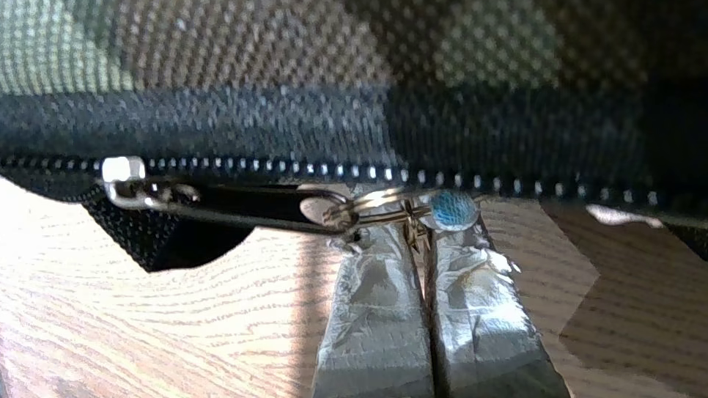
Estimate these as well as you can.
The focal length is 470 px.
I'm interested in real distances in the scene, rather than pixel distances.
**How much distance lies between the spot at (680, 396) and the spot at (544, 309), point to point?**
About 2.2 inches.

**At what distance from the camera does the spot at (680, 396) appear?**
About 6.5 inches.

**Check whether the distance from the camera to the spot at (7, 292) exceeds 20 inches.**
No.

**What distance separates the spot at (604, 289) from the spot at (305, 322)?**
About 5.5 inches.

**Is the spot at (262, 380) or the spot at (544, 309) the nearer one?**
The spot at (544, 309).

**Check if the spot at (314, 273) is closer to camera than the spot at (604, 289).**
No.

